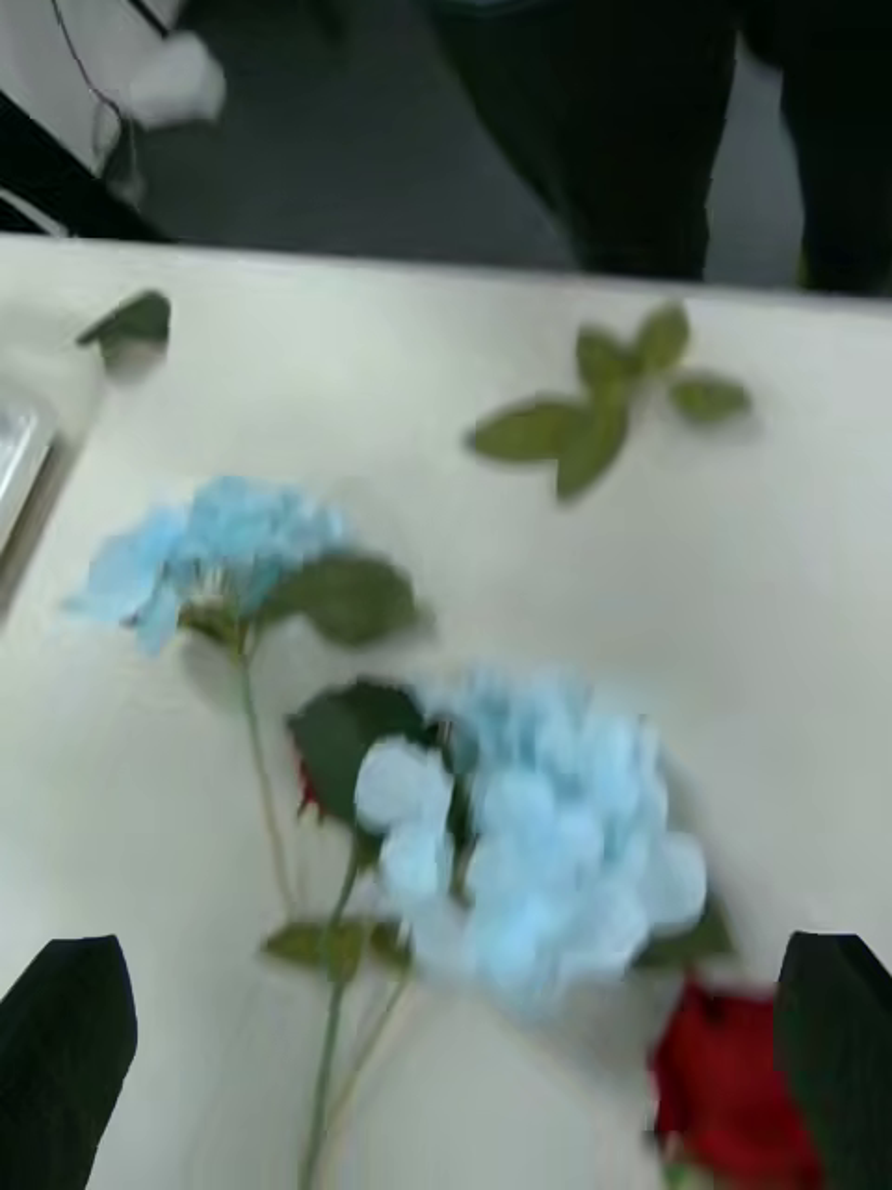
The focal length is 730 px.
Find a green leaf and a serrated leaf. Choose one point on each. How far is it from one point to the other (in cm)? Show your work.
Green leaf: at (543, 428), depth ~ 42.5 cm
Serrated leaf: at (604, 432), depth ~ 39.7 cm
Gap in the image plane ~ 3.1 cm
Depth gap = 42.5 - 39.7 = 2.8 cm
Straight-line distance = sqrt(gap in the image plane**2 + depth gap**2) = sqrt(3.1**2 + 2.8**2) = 4.2 cm
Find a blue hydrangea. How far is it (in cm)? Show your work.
Location: (236, 543)
Edge pixels: (94, 617), (317, 502)
Size in pixels = sqrt((317 - 94)**2 + (617 - 502)**2) = 251 px
Actual size ~ 13.2 cm
Distance from the camera = focal length * actual size / size in pixels = 730 * 13.2 / 251 = 38.4 cm
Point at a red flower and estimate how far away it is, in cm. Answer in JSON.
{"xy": [720, 1088], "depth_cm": 26.0}
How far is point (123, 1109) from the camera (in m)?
0.462
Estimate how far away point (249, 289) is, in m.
0.598
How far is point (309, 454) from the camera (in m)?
0.518
